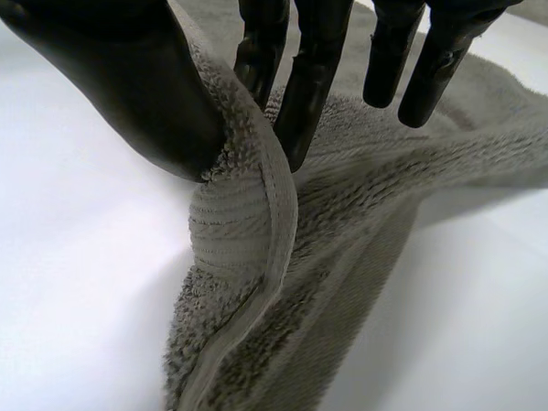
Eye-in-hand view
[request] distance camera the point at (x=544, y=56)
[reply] 0.474 m
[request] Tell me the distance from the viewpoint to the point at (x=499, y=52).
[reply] 0.459 m
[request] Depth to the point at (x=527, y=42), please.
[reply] 0.502 m
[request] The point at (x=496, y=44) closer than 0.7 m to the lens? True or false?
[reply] True
